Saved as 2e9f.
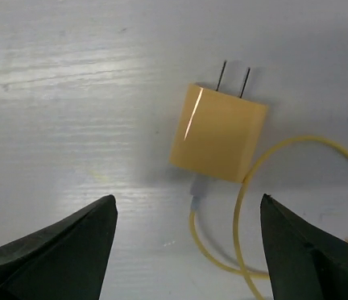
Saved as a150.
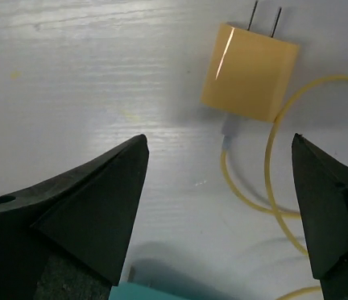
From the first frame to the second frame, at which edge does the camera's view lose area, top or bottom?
Top.
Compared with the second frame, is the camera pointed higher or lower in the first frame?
Higher.
